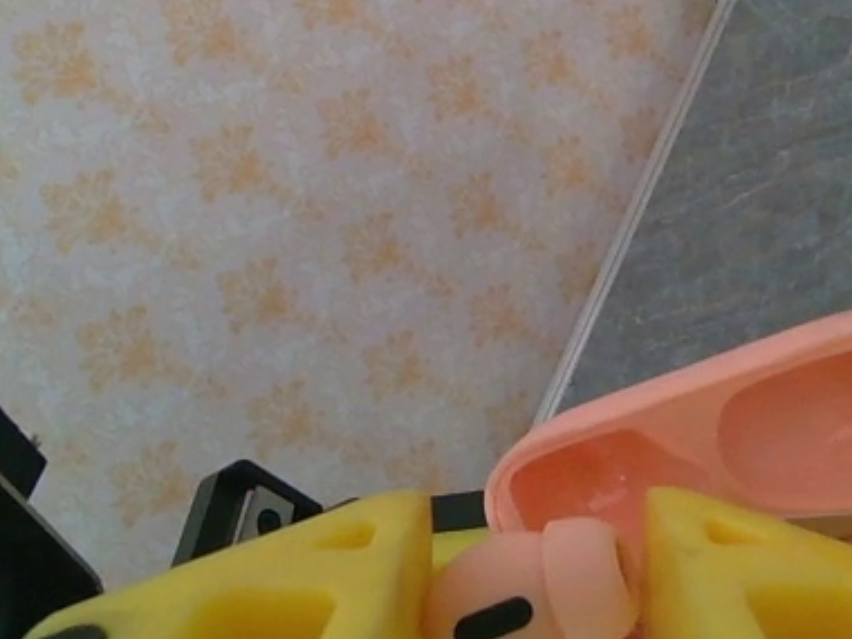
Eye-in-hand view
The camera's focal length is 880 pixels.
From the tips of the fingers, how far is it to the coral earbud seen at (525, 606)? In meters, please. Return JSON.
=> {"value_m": 0.010}
